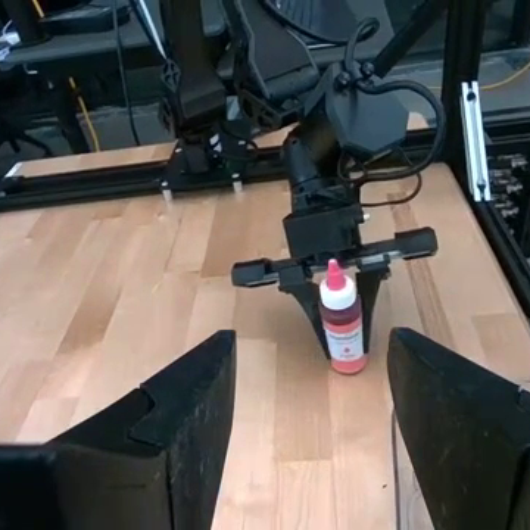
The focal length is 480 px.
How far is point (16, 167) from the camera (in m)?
0.882
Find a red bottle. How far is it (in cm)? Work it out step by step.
Location: (339, 308)
Opposite edges: (323, 320), (361, 313)
Span in the image = √((361 - 323)² + (320 - 313)²) = 39 px
Actual span ≈ 3.1 cm
Distance from the camera = focal length · actual span / span in the image = 480 · 3.1 / 39 = 38.2 cm
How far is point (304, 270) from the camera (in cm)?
42.3
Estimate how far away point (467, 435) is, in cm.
7.2
